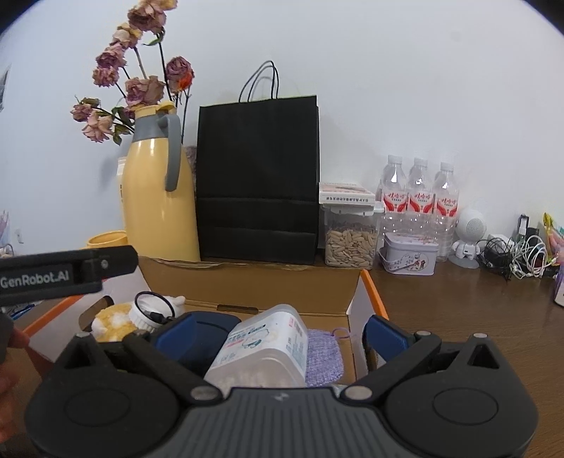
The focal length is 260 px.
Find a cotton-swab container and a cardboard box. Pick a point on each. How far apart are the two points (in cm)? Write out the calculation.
Cotton-swab container: pixel (268, 345), depth ≈ 15.0 cm
Cardboard box: pixel (246, 281), depth ≈ 33.7 cm
Gap in the image plane ≈ 4.3 cm
Depth gap = 33.7 - 15.0 = 18.7 cm
Distance = √(gap in the image plane² + depth gap²) = √(4.3² + 18.7²) = 19.2 cm
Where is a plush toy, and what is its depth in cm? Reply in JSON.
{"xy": [112, 317], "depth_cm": 22.0}
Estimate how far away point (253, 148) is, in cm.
47.6
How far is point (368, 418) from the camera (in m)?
0.046
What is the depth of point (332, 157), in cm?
55.3
